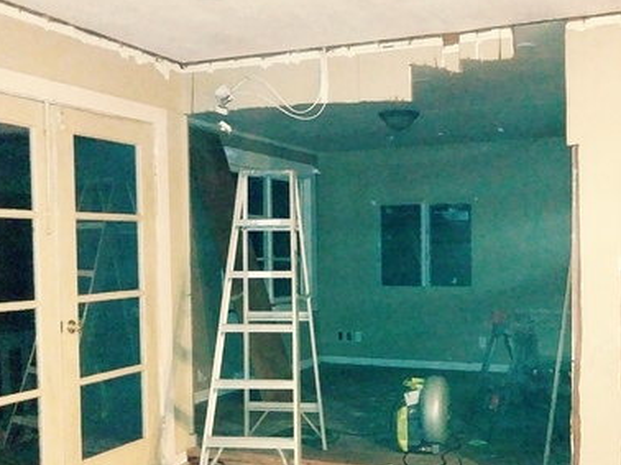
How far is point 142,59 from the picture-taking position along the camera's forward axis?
13.5ft

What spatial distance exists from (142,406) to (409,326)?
4304mm

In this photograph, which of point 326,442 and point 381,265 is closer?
point 326,442

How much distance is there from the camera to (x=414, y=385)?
4.72m

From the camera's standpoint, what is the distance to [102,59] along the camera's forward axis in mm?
3827

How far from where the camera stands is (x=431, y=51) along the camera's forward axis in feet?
12.6

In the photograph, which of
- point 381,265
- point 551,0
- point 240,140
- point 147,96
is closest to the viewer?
point 551,0

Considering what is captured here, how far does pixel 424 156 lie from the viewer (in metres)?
7.85

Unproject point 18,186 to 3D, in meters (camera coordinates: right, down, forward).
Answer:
(-1.33, -0.21, 3.38)

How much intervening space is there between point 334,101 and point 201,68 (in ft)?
2.87

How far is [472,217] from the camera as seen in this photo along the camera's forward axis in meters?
7.60

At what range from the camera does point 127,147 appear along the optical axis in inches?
161

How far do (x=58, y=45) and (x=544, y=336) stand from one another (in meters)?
5.45

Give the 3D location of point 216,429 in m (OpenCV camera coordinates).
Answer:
(-0.66, 1.37, 4.92)

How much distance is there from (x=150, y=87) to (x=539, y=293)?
4761 millimetres

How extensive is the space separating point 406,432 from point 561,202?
3739mm

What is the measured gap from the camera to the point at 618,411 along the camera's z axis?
3.38 m

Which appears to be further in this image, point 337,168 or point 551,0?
point 337,168

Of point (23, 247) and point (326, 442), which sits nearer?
point (23, 247)

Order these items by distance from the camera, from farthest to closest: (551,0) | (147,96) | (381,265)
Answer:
(381,265) > (147,96) > (551,0)

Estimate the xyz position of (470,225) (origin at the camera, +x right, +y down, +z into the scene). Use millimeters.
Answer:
(1728, -68, 7605)

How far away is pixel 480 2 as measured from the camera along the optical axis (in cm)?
328

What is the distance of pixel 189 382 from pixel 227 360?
1978mm
